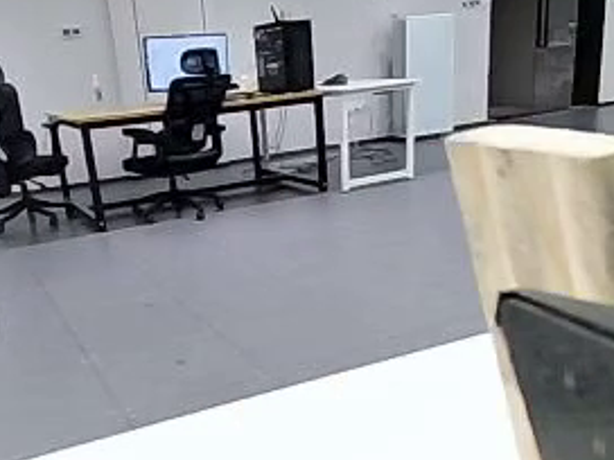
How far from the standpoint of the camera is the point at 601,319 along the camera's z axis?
0.079m

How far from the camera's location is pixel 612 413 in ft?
0.244

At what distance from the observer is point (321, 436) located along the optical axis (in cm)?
50.2

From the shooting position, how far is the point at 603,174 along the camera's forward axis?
0.129m
